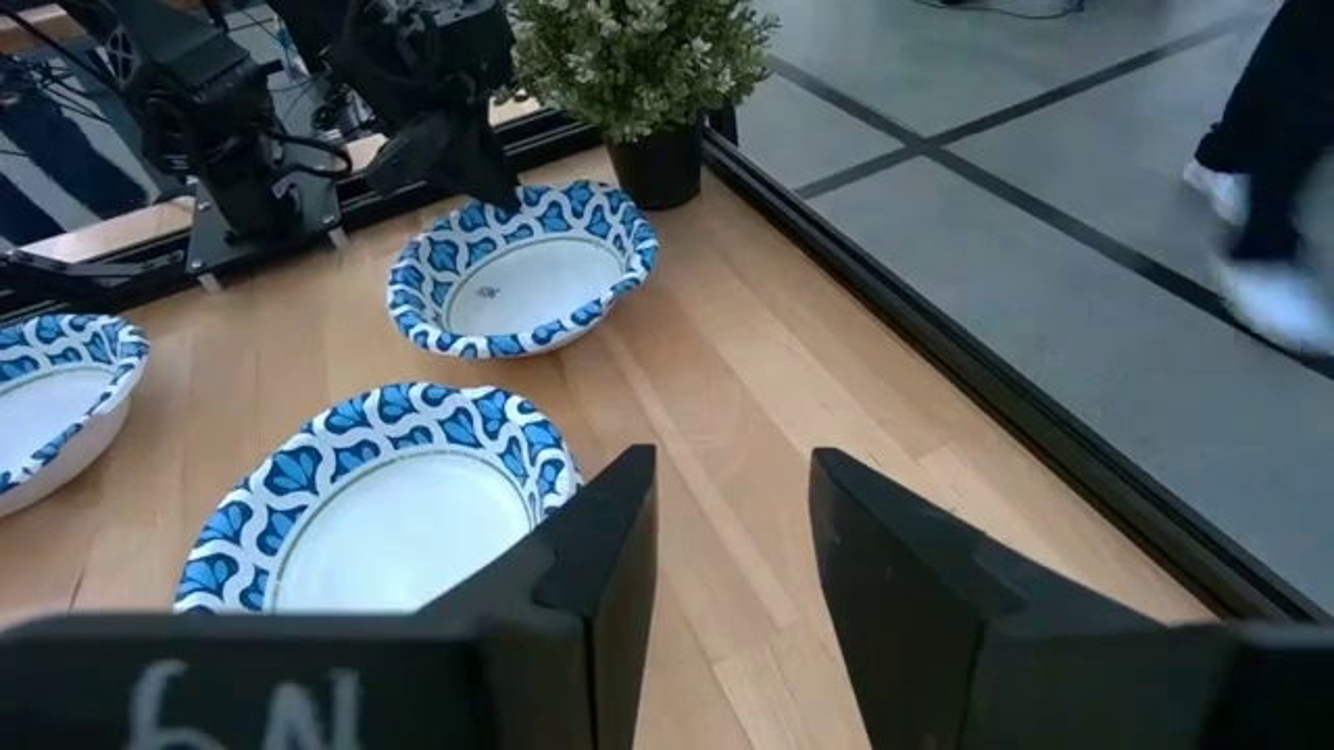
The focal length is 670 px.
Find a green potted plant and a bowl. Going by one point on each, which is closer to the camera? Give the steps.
Green potted plant: at (636, 63), depth ~ 43.2 cm
Bowl: at (511, 278), depth ~ 51.2 cm
Compare the depths: 43.2 < 51.2
Closer to the camera: green potted plant
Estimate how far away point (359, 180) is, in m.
0.62
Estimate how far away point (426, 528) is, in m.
0.35
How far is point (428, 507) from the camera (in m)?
0.36
